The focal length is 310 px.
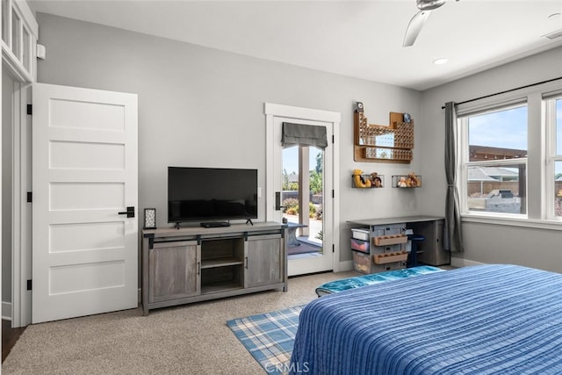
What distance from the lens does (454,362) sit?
3.38ft

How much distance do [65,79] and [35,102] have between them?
0.40 m

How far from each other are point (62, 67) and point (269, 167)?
2310mm

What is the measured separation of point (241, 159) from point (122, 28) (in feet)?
5.91

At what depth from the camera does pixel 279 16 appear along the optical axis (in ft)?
9.64

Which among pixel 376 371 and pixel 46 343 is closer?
pixel 376 371

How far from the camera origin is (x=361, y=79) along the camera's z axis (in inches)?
182

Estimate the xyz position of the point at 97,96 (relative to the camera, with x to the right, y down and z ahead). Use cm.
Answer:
(-171, -85, 293)

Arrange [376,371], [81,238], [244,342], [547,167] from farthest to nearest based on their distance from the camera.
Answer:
[547,167], [81,238], [244,342], [376,371]

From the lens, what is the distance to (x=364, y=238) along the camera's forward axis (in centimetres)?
412

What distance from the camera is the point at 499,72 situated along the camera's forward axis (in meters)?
4.11

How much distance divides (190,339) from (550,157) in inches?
170

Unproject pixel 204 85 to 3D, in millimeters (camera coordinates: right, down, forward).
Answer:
(-873, -1158, 3568)

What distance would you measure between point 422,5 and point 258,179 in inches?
93.9

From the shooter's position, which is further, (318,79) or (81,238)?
(318,79)

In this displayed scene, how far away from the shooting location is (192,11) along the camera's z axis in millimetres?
2898

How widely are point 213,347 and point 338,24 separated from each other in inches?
121

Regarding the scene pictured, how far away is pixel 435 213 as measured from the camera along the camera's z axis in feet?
16.2

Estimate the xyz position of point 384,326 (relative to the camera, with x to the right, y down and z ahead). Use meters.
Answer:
(0.42, 0.56, 1.27)

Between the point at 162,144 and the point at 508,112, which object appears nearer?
the point at 162,144

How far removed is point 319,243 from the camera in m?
4.27

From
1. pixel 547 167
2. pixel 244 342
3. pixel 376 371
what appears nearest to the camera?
pixel 376 371

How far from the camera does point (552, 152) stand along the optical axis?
3.68m
